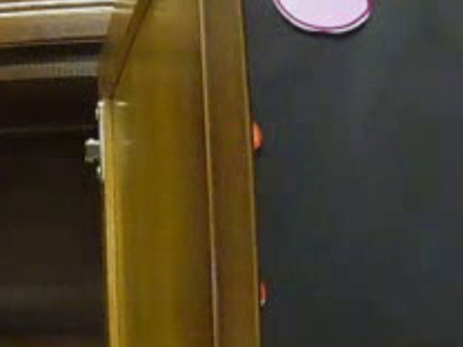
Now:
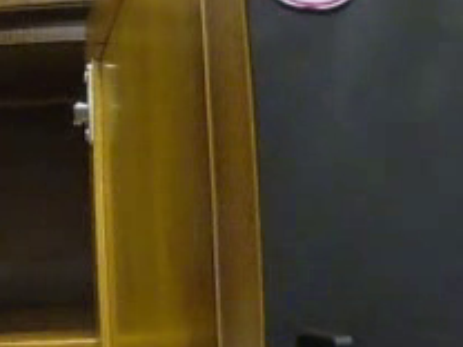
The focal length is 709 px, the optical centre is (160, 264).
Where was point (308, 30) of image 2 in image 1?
[321, 55]
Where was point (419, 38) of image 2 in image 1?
[432, 64]
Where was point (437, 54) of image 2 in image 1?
[450, 79]
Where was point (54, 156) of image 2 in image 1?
[68, 184]
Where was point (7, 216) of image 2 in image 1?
[21, 243]
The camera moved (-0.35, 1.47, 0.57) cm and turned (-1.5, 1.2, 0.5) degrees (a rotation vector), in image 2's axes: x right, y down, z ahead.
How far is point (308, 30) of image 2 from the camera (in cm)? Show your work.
Match in image 1: (321, 55)
Lens distortion: too large to triangulate
Depth by eye: about 102.2 cm
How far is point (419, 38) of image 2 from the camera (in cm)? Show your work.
Match in image 1: (432, 64)
Lens distortion: too large to triangulate
Depth by eye: about 103.1 cm
